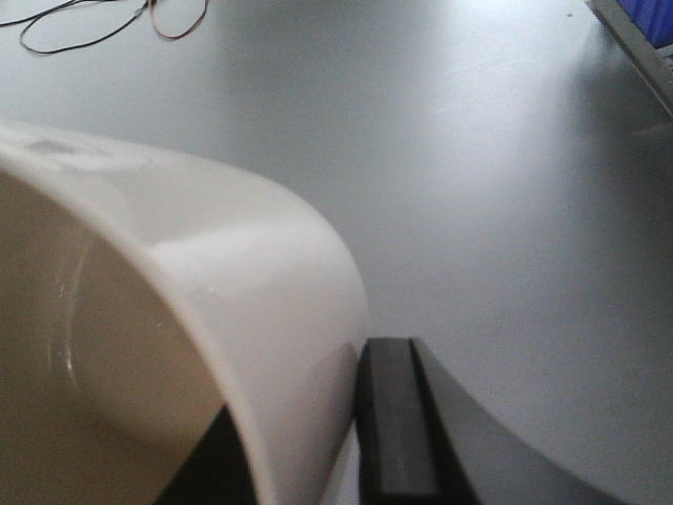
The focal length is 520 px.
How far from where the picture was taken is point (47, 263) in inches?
6.17

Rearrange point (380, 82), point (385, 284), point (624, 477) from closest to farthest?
point (624, 477) < point (385, 284) < point (380, 82)

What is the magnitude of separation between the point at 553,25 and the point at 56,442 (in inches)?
70.89

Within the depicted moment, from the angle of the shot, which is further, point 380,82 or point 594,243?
point 380,82

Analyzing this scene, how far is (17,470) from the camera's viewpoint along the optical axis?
14.3 cm

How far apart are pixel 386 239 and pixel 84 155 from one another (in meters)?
1.235

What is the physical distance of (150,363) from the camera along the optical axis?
0.163 metres

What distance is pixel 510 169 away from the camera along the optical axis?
1363mm

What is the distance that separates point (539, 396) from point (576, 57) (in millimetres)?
1017

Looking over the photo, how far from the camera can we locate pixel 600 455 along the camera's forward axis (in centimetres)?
96.8

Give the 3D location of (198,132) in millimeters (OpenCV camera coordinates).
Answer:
(-441, -328, 1653)

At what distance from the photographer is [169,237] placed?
0.077 meters

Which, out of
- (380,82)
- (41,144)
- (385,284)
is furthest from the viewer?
(380,82)

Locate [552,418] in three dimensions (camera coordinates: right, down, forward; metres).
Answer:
(0.414, 0.353, 1.017)

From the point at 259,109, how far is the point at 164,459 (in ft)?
5.196

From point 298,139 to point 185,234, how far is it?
4.936 feet

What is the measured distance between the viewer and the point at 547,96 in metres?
1.475

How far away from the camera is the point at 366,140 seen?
1.510 meters

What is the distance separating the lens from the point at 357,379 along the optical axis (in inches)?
4.27

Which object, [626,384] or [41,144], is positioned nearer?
[41,144]

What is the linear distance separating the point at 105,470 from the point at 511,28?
177.0 centimetres

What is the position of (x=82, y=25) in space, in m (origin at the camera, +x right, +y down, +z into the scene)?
(-1.013, -0.834, 2.085)

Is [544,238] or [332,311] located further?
[544,238]
